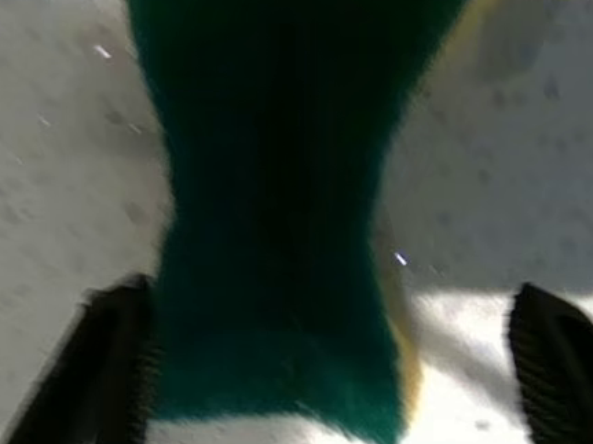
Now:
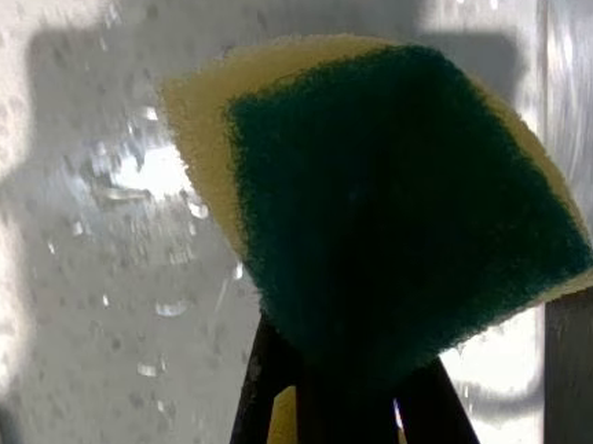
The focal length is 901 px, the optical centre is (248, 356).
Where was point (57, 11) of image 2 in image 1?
out of view
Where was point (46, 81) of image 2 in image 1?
out of view
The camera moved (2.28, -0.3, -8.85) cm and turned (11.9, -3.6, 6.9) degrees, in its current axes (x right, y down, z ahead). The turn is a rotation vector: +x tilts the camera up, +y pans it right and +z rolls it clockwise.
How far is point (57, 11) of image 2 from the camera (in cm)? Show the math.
Same point in image 1: out of view, so can't triangulate
Depth by eye: about 22.7 cm
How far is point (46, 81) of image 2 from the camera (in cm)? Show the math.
Same point in image 1: out of view, so can't triangulate
Depth by eye: about 23.4 cm
